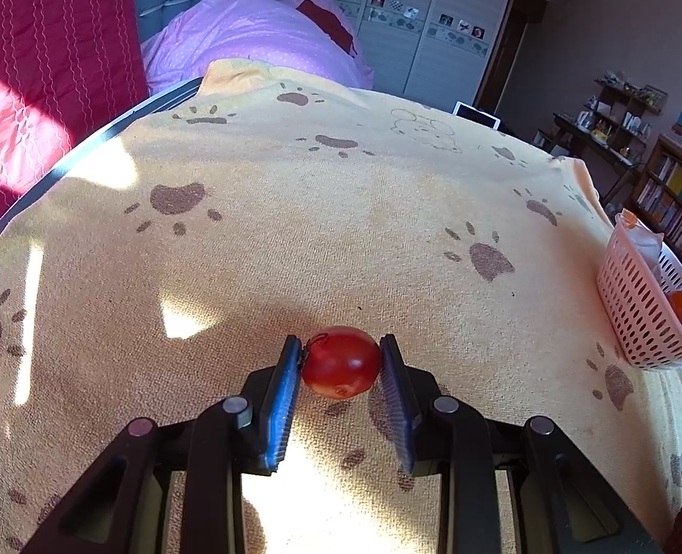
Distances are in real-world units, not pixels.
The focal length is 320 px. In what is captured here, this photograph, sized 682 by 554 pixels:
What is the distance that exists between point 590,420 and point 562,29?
502.4cm

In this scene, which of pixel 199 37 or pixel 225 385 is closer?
pixel 225 385

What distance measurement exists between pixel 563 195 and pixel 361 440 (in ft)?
1.417

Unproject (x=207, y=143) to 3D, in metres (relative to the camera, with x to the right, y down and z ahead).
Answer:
(-0.120, -0.118, 0.253)

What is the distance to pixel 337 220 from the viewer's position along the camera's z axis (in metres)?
0.221

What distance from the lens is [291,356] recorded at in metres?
0.104

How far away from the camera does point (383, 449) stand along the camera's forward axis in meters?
0.127

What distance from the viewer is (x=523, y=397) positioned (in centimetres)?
15.7

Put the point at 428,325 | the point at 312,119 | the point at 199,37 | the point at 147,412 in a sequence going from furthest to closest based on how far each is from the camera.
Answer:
the point at 199,37 > the point at 312,119 > the point at 428,325 > the point at 147,412

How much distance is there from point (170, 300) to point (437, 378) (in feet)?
0.474

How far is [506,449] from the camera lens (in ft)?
0.211

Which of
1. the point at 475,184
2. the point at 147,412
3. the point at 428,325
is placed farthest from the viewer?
the point at 475,184

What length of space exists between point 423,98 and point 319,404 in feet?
12.702

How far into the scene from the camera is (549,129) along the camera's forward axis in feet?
9.702

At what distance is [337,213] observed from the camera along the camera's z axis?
0.740ft

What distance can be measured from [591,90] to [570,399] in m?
3.773

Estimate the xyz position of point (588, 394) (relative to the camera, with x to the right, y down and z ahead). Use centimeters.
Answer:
(17.3, 8.5, 16.5)

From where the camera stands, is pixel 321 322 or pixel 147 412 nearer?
pixel 147 412

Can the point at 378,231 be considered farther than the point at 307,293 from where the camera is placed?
Yes

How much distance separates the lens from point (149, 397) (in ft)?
0.378

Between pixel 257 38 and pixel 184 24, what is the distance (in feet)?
1.415

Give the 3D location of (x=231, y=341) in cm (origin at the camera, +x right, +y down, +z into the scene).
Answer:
(-5.2, 3.1, 14.5)

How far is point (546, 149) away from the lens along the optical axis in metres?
2.658
